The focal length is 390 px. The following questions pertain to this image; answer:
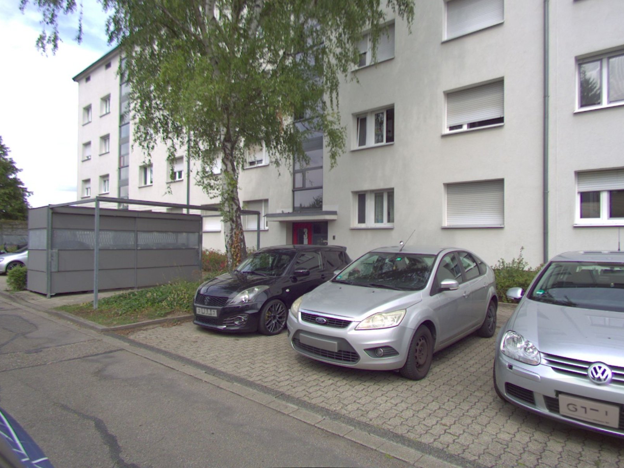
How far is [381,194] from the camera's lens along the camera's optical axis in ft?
45.2

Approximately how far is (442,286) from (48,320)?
724 centimetres

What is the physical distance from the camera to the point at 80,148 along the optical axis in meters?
30.9

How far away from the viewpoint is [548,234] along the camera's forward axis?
9.74 m

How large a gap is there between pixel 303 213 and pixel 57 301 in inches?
313

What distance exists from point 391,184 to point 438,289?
328 inches

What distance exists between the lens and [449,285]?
4.82 metres

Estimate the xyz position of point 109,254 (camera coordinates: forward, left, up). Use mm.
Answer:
(11065, 5713, -563)

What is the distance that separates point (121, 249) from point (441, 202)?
9.54 meters

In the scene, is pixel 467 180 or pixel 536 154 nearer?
pixel 536 154

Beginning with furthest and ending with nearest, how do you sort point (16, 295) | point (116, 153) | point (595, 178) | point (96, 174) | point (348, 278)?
point (96, 174), point (116, 153), point (16, 295), point (595, 178), point (348, 278)

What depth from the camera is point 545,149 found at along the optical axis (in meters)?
10.0

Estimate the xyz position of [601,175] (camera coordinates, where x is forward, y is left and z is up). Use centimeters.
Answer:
(941, -708, 140)

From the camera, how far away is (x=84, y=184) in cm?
3082

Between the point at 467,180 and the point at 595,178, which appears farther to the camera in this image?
the point at 467,180

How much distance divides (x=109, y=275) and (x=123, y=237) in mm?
1123

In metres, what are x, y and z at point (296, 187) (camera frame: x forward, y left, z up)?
(15.97, 0.65, 1.87)

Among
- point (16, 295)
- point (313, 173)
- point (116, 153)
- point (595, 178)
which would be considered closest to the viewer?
point (595, 178)

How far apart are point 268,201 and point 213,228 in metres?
4.45

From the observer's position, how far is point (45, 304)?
30.1 ft

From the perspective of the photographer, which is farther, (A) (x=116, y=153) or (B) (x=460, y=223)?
(A) (x=116, y=153)

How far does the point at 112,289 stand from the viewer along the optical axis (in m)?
11.1

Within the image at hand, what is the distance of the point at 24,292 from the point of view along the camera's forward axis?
36.2 feet
